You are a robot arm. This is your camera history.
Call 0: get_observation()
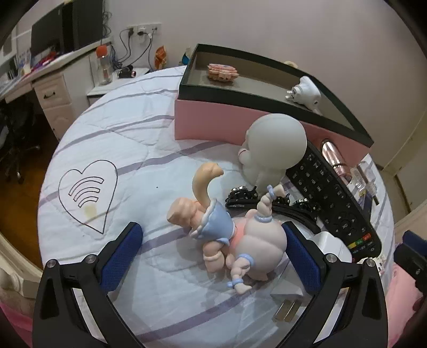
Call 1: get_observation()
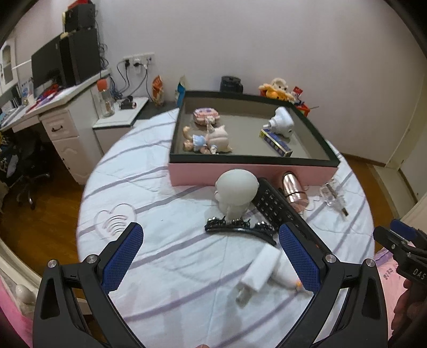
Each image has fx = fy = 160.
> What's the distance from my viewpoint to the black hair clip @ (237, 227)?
Approx. 19.4 centimetres.
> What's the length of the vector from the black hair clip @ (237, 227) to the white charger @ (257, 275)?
Approx. 7.1 centimetres.
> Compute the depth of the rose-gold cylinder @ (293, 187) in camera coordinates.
Approx. 20.6 centimetres.
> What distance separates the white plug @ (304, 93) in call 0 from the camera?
Approx. 24.1 centimetres.
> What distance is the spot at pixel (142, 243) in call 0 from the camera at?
Approx. 9.9 centimetres.
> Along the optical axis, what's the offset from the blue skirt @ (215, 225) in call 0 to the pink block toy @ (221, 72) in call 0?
Approx. 14.9 centimetres.
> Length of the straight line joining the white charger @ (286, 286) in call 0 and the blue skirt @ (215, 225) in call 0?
Approx. 6.5 centimetres.
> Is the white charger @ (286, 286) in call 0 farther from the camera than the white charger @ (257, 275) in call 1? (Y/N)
N.
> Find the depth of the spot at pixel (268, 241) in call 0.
Approx. 8.4 centimetres.
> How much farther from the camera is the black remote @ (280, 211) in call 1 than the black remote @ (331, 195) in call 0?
6.9 centimetres.
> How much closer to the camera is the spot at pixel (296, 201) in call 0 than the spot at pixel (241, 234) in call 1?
6.6 centimetres.
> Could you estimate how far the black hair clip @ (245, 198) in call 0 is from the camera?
Approx. 12.5 centimetres.
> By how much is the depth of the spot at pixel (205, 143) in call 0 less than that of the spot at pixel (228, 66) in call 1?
79.7 centimetres.
